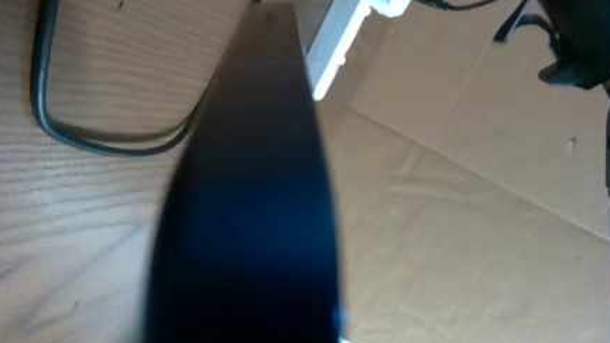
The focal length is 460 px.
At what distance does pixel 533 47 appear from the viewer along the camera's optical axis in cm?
80.2

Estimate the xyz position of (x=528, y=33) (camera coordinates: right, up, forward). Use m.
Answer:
(0.369, 0.229, 0.802)

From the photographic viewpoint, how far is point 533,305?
2.687 ft

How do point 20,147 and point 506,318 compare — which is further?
point 506,318

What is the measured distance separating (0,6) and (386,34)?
2.523ft

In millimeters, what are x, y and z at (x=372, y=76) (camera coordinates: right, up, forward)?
(121, 173, 868)

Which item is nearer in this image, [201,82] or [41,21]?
[41,21]

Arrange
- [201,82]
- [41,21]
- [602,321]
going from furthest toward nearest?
[602,321] → [201,82] → [41,21]

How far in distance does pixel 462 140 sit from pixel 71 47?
0.763 meters

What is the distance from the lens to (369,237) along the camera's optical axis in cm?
88.4

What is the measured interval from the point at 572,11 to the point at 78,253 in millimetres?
267

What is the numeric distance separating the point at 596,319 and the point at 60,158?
0.888 metres

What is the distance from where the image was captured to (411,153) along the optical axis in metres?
0.859

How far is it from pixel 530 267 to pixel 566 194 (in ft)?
0.455

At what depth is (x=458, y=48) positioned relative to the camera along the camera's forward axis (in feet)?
2.725

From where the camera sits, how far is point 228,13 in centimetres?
26.7

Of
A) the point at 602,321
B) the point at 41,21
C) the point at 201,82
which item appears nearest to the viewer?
the point at 41,21

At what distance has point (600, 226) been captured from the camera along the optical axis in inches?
31.09

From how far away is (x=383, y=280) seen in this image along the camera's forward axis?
0.881 m

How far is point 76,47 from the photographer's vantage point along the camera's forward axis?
0.550 ft

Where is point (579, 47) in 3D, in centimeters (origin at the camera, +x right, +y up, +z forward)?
(12.1, 5.5, 21.5)

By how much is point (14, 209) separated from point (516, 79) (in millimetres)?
807

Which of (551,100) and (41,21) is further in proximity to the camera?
(551,100)
